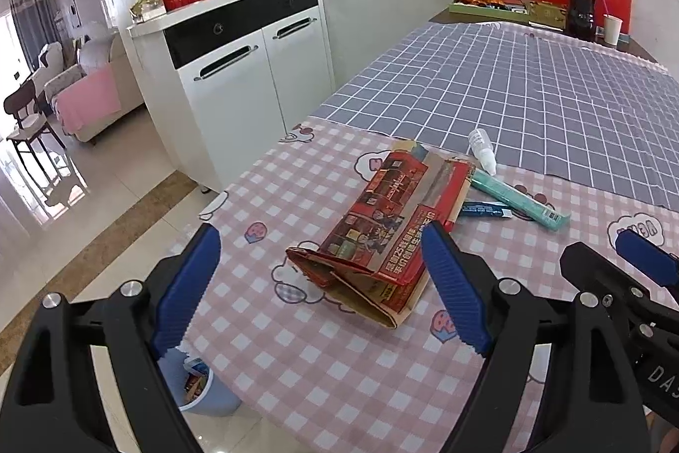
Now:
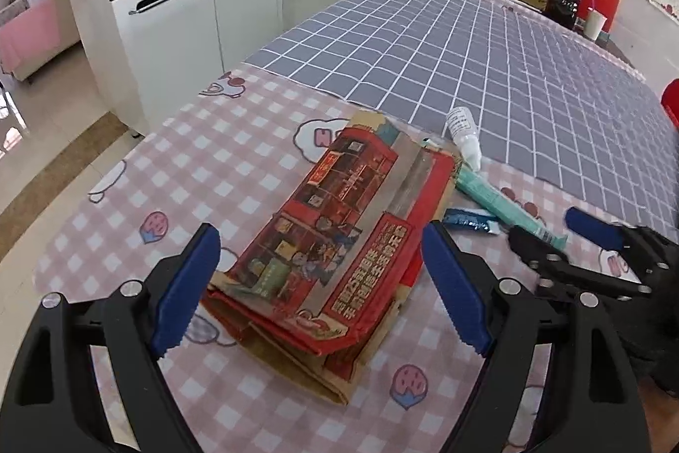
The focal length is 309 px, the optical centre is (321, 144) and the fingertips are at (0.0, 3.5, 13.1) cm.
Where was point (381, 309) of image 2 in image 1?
[419, 269]
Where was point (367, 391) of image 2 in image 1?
[413, 328]
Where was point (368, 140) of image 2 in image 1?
[405, 158]
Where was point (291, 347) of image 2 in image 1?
[360, 286]
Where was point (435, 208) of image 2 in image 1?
[455, 199]
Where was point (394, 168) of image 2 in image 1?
[425, 175]
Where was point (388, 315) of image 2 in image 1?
[425, 274]
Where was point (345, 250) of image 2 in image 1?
[393, 230]
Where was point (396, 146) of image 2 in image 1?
[426, 161]
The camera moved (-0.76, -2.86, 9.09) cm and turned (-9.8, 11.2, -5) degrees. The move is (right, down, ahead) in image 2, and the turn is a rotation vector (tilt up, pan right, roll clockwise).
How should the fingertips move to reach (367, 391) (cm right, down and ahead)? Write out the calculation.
Match in image 1: (413, 328)
Lens distortion: too large to triangulate
Depth: about 12.3 cm
Right of the camera: about 2.5 cm
Down from the camera: about 13.1 cm
Offset = (right, down, depth) - fingertips = (2.5, 13.1, 12.3) - (0.0, 3.5, 13.1) = (2.5, 9.6, -0.8) cm
Would closing now pinch that exact spot? no
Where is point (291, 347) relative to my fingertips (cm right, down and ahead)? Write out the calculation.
Match in image 1: (360, 286)
Lens distortion: too large to triangulate
Depth: about 11.6 cm
Right of the camera: about -1.3 cm
Down from the camera: about 9.1 cm
Offset = (right, down, depth) - fingertips = (-1.3, 9.1, 11.6) - (0.0, 3.5, 13.1) = (-1.3, 5.6, -1.5) cm
Would closing now pinch that exact spot? no
